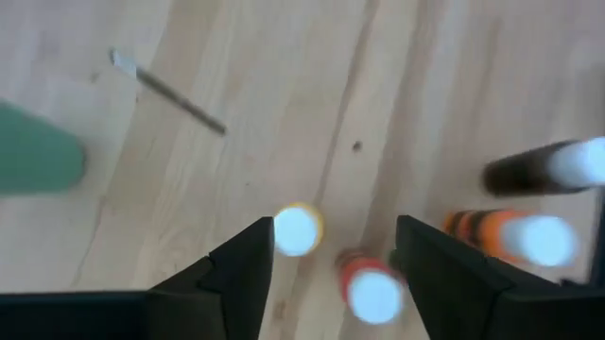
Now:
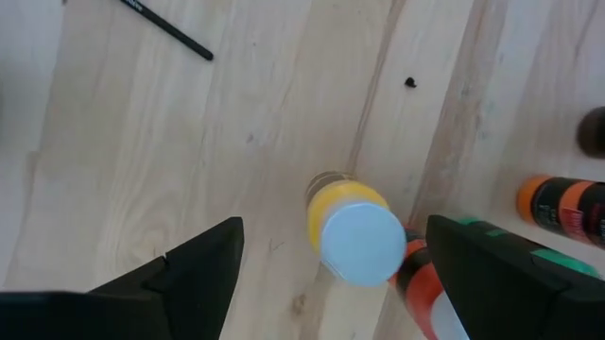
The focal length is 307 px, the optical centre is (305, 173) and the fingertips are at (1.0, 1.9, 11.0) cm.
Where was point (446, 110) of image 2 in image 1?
[383, 167]
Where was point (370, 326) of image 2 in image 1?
[335, 327]
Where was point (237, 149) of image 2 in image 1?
[238, 193]
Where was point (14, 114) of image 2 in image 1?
[95, 171]
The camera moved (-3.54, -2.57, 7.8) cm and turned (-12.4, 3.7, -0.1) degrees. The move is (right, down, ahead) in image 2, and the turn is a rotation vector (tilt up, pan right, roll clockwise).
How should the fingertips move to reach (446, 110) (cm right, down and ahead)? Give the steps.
Same point in image 1: (383, 167)
Lens distortion: small
Without the rotation = (383, 167) rotated by (12.4, -3.7, 0.1) degrees = (364, 100)
Shift in x = 364 - 446 = -82 px
Pixels from centre = 364 - 305 = 59 px
Depth = (focal length * move right - pixels from centre * move ahead) / shift = (307 * (-3.54) - 59 * 7.8) / (-82) = (-1086.78 - 460.2) / (-82) = -1546.98 / (-82) = 18.9 cm
Right of the camera = (x - centre x) * depth / focal length = (446 - 305) * 18.9 / 307 = 8.7 cm
Down from the camera = (y - centre y) * depth / focal length = (110 - 173) * 18.9 / 307 = -3.9 cm
From the fingertips = (right, down, depth) - fingertips = (8.7, -3.9, 18.9) - (1.0, 1.9, 11.0) = (7.7, -5.8, 7.9) cm
Is that point where the fingertips would close? no
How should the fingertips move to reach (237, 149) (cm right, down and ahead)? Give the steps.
Same point in image 1: (238, 193)
Lens distortion: small
Without the rotation = (238, 193) rotated by (12.4, -3.7, 0.1) degrees = (216, 126)
Shift in y = 126 - 149 = -23 px
Pixels from centre = 126 - 173 = -47 px
Depth = (focal length * move down - pixels from centre * move ahead) / shift = (307 * (-2.57) - (-47) * 7.8) / (-23) = (-788.99 - (-366.6)) / (-23) = -422.39 / (-23) = 18.4 cm
Right of the camera = (x - centre x) * depth / focal length = (237 - 305) * 18.4 / 307 = -4.1 cm
Down from the camera = (y - centre y) * depth / focal length = (149 - 173) * 18.4 / 307 = -1.4 cm
From the fingertips = (right, down, depth) - fingertips = (-4.1, -1.4, 18.4) - (1.0, 1.9, 11.0) = (-5.1, -3.3, 7.4) cm
Is that point where the fingertips would close? no
